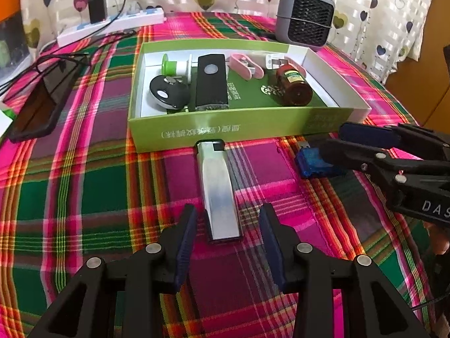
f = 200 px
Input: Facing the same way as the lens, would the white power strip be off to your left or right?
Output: left
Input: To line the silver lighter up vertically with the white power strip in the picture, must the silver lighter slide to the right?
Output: no
